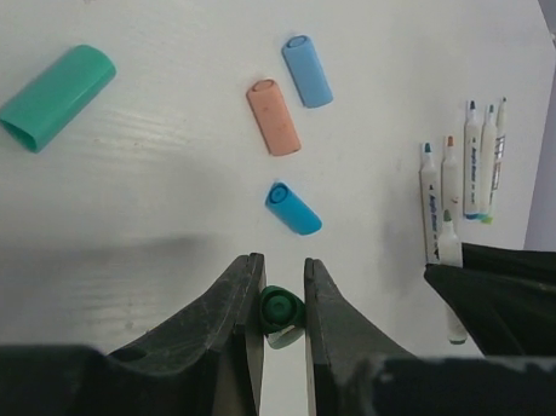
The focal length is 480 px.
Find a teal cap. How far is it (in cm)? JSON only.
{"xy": [56, 96], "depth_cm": 11.7}
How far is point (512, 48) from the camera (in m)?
0.494
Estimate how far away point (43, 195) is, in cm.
12.6
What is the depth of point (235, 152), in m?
0.184
